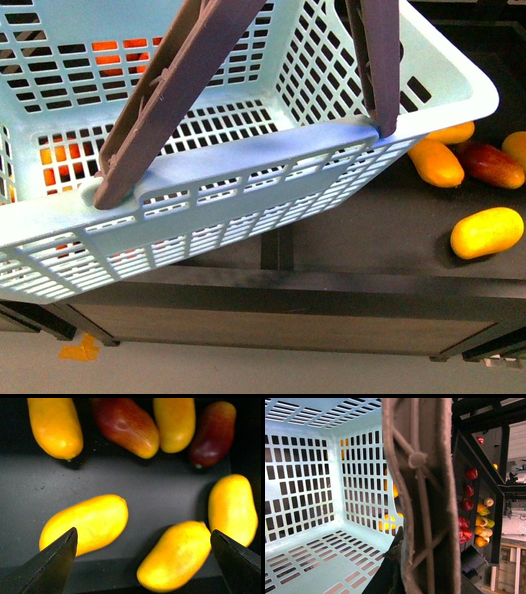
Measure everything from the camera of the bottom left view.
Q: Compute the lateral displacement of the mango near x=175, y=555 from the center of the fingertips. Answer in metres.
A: right 0.048 metres
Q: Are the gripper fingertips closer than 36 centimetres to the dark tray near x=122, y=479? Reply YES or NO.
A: YES
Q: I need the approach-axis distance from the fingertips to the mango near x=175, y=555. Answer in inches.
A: 2.5 inches
